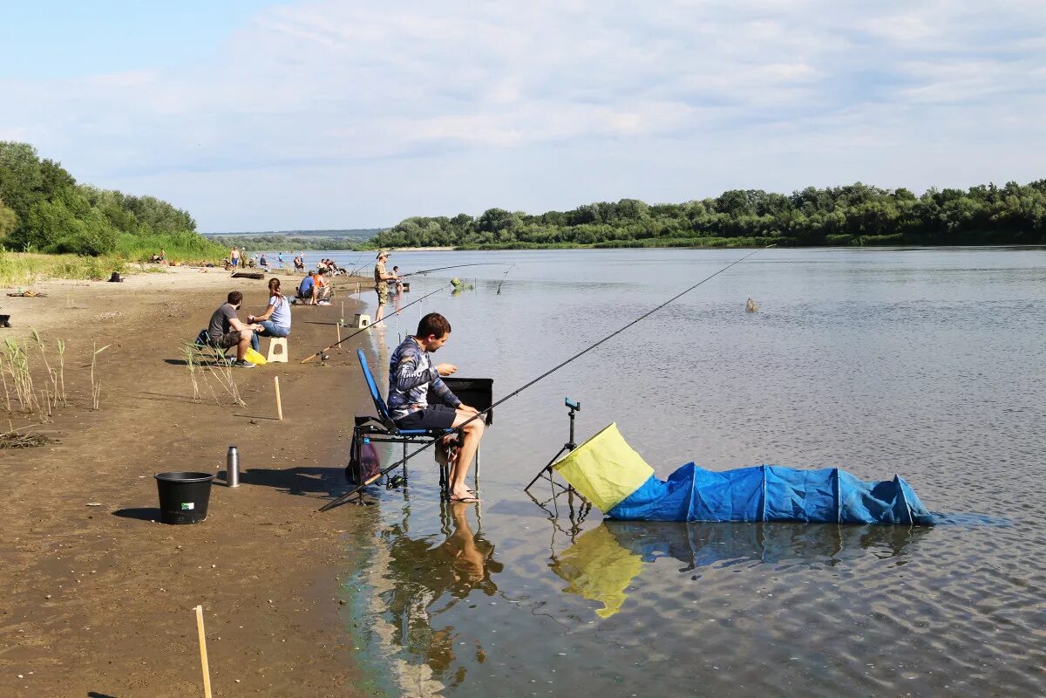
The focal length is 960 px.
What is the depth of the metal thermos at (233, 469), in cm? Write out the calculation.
Edges: (233, 445), (232, 487)
Real size across the line of sight ~ 36.0 cm
Apparent size = sqrt((233 - 232)**2 + (487 - 445)**2) = 42 px
Distance from the camera = focal length * real size / apparent size = 960 * 36.0 / 42 = 822.9 cm
